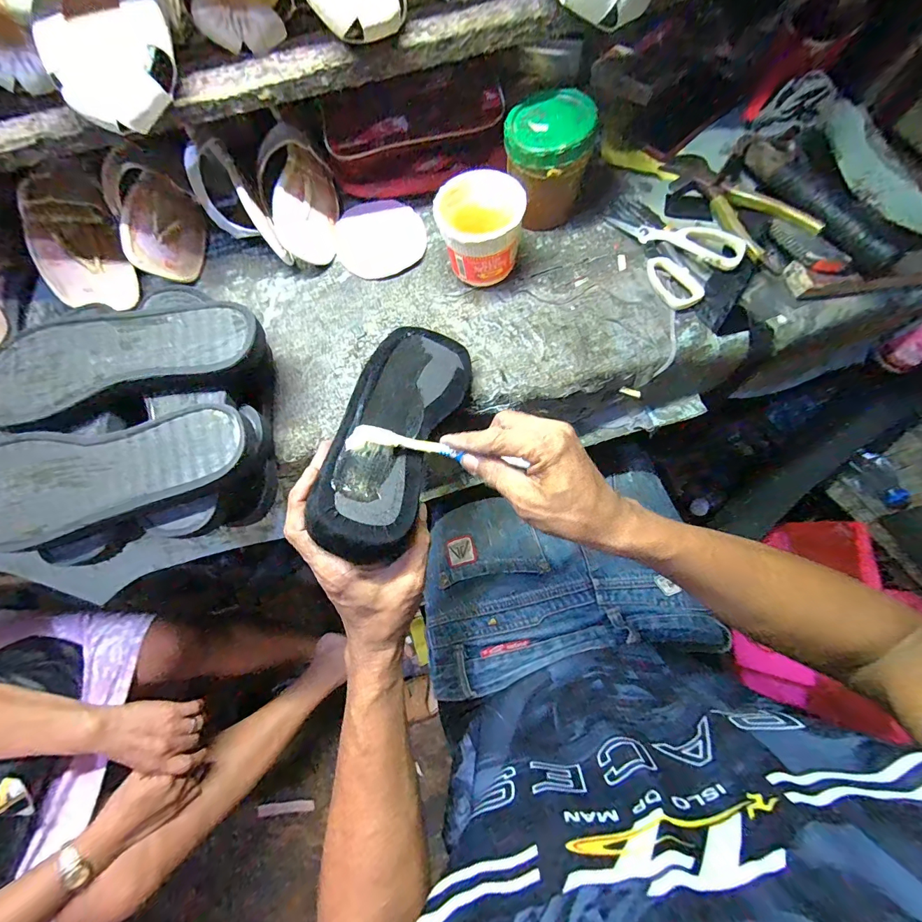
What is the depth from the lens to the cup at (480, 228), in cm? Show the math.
Edge pixels: (480, 169), (480, 288)
Physical span parallel to the image plane ≈ 13.3 cm
Apparent span = 288 − 169 = 119 px
Focal length ≈ 390 px
Depth = focal length × physical span / apparent span = 390 × 13.3 / 119 = 43.6 cm
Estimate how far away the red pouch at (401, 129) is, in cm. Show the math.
Edge pixels: (324, 147), (505, 104)
Physical span parallel to the image plane ≈ 23.3 cm
Apparent span = √((505 − 324)² + (147 − 104)²) = 186 px
Depth = focal length × physical span / apparent span = 390 × 23.3 / 186 = 48.9 cm
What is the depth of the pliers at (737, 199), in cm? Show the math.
Edge pixels: (671, 159), (816, 235)
Physical span parallel to the image plane ≈ 19.1 cm
Apparent span = √((816 − 671)² + (235 − 159)²) = 164 px
Depth = focal length × physical span / apparent span = 390 × 19.1 / 164 = 45.4 cm
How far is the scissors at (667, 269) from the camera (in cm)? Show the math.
Edge pixels: (606, 220), (746, 254)
Physical span parallel to the image plane ≈ 16.8 cm
Apparent span = √((746 − 606)² + (254 − 220)²) = 144 px
Depth = focal length × physical span / apparent span = 390 × 16.8 / 144 = 45.5 cm
